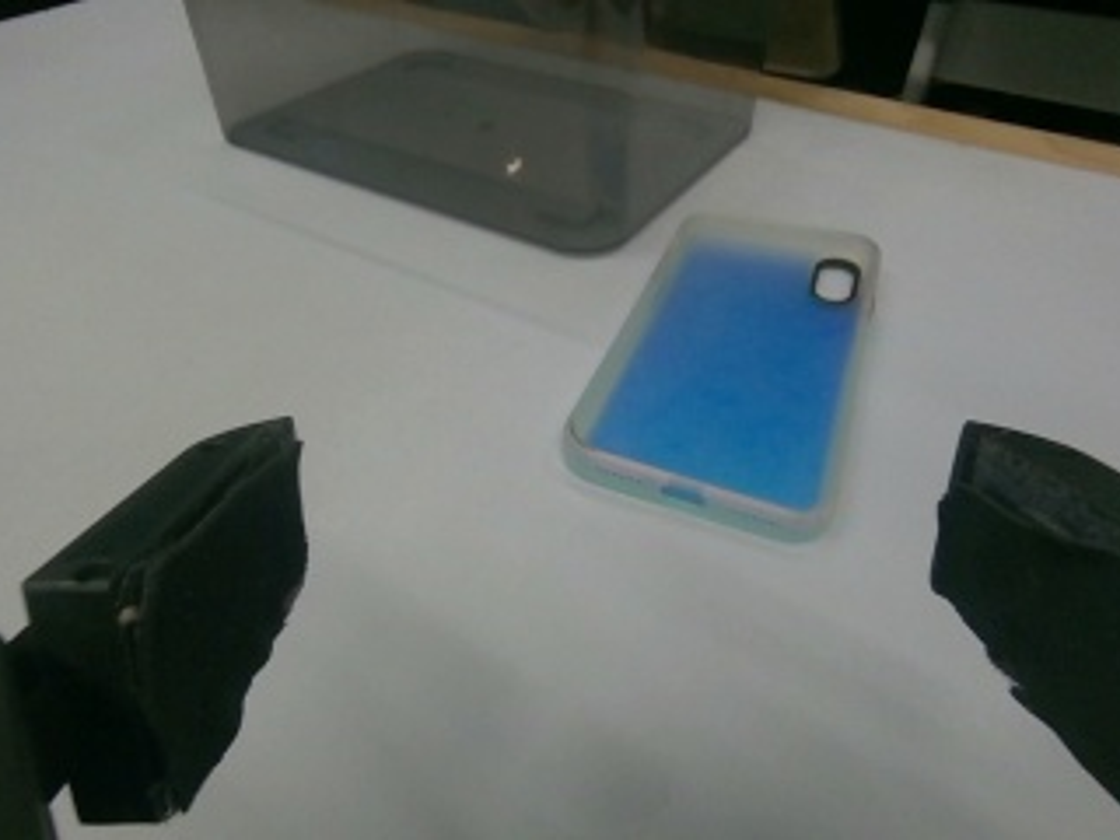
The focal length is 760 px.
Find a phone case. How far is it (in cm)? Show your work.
Pixel: (708, 411)
Opposite edges: (615, 346), (848, 392)
Size in pixels = √((848 - 615)² + (392 - 346)²) = 237 px
Physical size ≈ 7.4 cm
Depth = focal length · physical size / size in pixels = 760 · 7.4 / 237 = 23.7 cm
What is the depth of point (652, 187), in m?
0.298
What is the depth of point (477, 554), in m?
0.191
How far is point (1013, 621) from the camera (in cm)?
7.8
